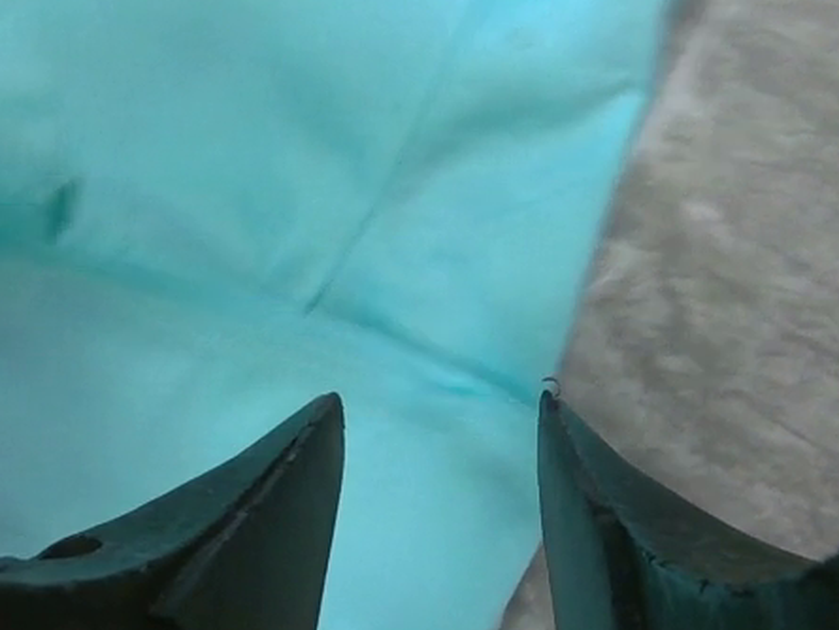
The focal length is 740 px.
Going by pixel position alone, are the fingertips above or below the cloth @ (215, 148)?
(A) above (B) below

(B) below

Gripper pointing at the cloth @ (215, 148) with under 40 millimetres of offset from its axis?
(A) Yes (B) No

(B) No

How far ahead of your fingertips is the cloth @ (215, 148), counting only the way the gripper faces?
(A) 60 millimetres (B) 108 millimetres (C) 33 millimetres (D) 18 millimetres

(B) 108 millimetres

